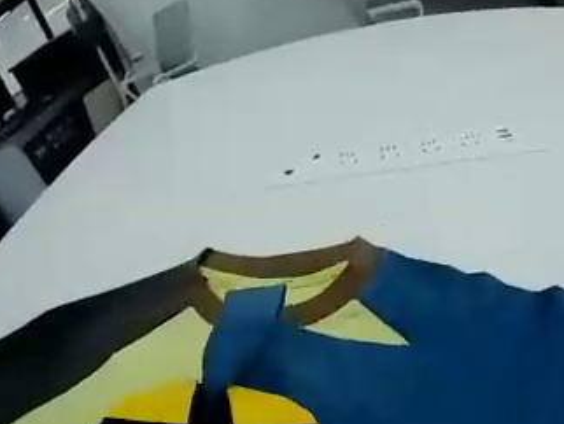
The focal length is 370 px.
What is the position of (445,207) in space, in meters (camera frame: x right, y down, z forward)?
(0.130, -0.004, 0.272)

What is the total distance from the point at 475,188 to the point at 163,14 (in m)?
2.12

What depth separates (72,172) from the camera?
0.61 metres

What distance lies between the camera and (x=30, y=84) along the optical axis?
9.047 feet

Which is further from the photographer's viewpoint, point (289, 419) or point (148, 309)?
point (148, 309)

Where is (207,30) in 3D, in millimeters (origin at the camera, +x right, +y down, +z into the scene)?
(-464, -1262, 2311)

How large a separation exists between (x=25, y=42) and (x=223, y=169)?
3.79m

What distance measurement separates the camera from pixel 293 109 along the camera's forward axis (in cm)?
50.7

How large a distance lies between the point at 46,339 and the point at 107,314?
6.1cm

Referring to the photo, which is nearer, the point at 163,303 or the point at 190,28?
the point at 163,303

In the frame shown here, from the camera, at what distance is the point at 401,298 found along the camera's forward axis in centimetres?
21.7

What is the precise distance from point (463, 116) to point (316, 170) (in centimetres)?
18.2

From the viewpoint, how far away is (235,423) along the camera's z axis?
0.269 ft

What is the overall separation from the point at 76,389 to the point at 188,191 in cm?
25.0

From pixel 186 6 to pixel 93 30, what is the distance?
2.405 ft

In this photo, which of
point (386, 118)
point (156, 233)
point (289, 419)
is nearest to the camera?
point (289, 419)

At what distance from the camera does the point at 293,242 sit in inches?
11.48

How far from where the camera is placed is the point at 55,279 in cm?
34.6

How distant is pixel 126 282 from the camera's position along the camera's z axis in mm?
307

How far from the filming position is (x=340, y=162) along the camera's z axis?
36.4cm

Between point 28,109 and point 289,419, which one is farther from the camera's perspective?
point 28,109

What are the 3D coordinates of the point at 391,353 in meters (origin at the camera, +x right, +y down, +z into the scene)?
(0.063, 0.075, 0.186)

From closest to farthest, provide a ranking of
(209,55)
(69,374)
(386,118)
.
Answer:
(69,374) < (386,118) < (209,55)
